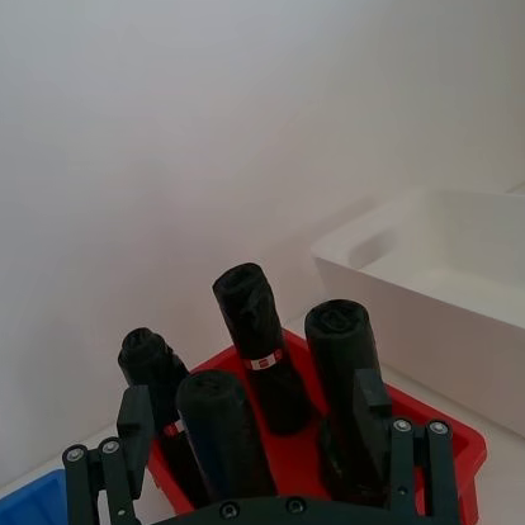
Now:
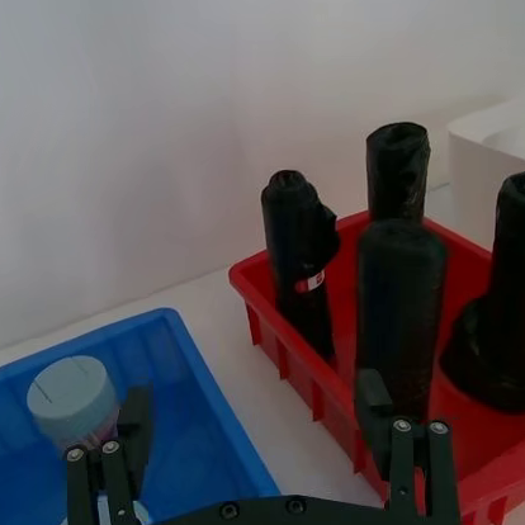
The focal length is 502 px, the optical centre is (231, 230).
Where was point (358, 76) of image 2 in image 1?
[229, 216]
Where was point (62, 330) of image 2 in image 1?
out of view
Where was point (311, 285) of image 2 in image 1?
[179, 428]
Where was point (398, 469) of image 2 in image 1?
on the gripper
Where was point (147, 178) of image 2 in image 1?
[45, 342]
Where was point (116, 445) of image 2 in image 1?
on the gripper
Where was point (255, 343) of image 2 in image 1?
[160, 485]
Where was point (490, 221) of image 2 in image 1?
hidden
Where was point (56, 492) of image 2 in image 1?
out of view
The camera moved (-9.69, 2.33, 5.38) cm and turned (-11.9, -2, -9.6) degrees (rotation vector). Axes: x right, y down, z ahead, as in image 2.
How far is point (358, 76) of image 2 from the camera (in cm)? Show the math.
In image 1: (229, 216)
Lens distortion: small
With the camera's turn undone = (229, 216) rotated by (11.9, 2, 9.6) degrees = (258, 111)
Parallax in x = 258 - 358 = -100 px
Pixels from centre = 258 - 231 = 27 px
Depth = (focal length * move right - pixels from centre * move ahead) / parallax = (502 * (-9.69) - 27 * 5.38) / (-100) = (-4864.38 - 145.26) / (-100) = -5009.64 / (-100) = 50.1 cm
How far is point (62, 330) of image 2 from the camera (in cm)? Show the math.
In image 1: out of view, so can't triangulate
Estimated depth ≈ 47.6 cm
